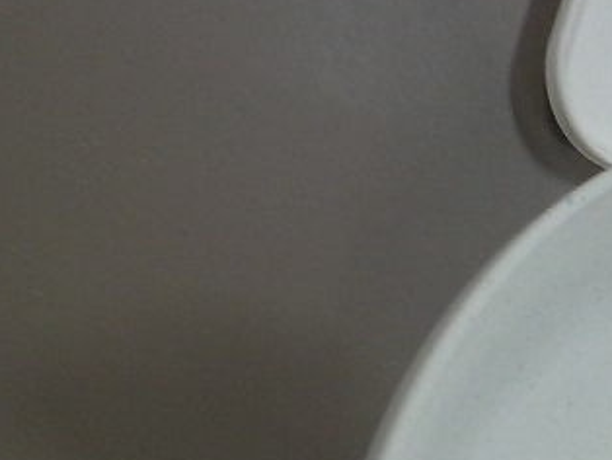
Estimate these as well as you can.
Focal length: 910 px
Q: Find the depth of the spot at pixel (188, 162). Answer in meters.
A: 0.267 metres.
Q: Report the depth value at the spot at pixel (320, 359). Answer in meters.
A: 0.284 metres.
Q: Which object lies further away from the lens, the spot at pixel (2, 139) or the spot at pixel (293, 266)?
A: The spot at pixel (293, 266).
Q: So how far away from us is the spot at pixel (186, 207) in this picture (meters)?
A: 0.266 metres.
